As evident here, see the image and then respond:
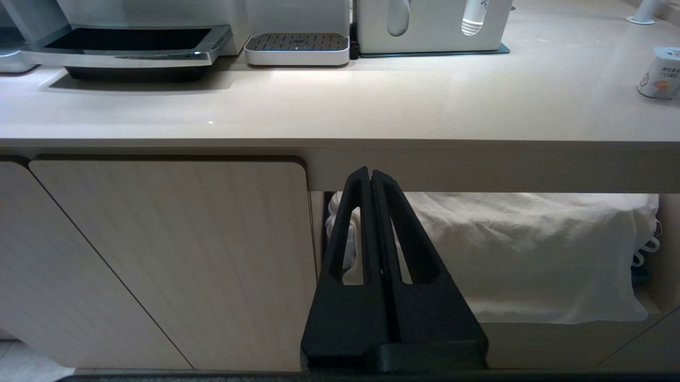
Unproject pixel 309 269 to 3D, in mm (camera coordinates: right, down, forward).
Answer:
(-56, 140, 665)

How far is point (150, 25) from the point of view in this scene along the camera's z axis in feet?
2.00

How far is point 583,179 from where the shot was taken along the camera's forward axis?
50.0 cm

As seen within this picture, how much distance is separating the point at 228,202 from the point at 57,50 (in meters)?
0.35

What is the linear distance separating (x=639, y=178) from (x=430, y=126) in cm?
31.7

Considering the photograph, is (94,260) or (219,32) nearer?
(219,32)

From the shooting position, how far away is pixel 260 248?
24.40 inches

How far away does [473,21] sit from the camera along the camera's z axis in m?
0.64

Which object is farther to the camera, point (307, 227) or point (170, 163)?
point (307, 227)

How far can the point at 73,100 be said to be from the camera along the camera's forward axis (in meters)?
0.55

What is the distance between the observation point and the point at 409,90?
55.7 centimetres

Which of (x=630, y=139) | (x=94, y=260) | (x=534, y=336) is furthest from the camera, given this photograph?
(x=534, y=336)

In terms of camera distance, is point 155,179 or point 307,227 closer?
point 155,179

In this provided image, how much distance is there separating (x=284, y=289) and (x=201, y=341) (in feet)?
1.24

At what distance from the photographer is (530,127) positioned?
479 mm

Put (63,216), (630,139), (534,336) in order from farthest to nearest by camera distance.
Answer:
(534,336) → (63,216) → (630,139)

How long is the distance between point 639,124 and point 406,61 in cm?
36.9

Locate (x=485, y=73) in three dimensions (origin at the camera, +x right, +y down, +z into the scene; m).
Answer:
(0.257, -0.215, 0.605)

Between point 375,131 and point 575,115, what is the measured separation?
29.8cm

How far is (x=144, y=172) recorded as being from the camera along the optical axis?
1.637 ft

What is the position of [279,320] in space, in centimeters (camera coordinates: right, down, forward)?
(-13.9, 29.2, 81.7)

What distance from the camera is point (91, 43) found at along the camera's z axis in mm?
572

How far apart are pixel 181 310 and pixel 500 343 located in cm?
80.8
